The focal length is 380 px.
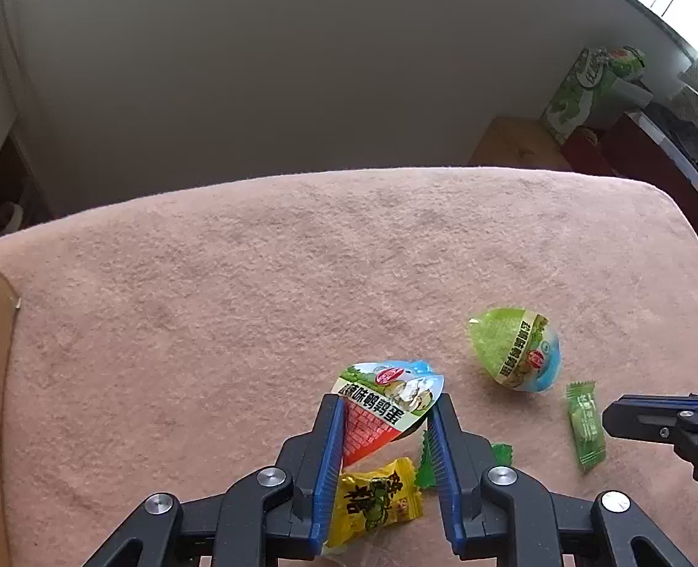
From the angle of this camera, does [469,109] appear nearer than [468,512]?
No

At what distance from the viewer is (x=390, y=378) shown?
4.58 inches

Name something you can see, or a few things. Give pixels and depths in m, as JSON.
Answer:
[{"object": "quail-egg pack", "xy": [388, 401], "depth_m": 0.109}, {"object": "pink cloth", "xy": [210, 330], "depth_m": 0.162}]

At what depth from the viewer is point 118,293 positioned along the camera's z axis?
0.530ft

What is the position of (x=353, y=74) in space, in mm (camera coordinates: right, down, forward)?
(1, -366, 590)

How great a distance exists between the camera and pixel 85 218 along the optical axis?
7.03 inches

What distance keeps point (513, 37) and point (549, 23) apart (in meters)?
0.088

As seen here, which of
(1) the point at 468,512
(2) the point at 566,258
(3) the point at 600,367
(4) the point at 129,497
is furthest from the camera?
(2) the point at 566,258

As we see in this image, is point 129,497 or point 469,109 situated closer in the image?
point 129,497

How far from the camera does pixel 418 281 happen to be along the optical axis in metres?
0.193

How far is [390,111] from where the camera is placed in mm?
689

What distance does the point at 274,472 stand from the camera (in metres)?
0.076

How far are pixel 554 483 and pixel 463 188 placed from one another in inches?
7.37

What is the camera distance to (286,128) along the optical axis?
0.660 m

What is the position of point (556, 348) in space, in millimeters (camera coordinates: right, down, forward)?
(103, 32, 166)

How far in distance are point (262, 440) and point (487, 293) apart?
0.453 feet

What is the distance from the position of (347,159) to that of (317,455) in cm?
76.1

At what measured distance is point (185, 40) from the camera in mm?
438
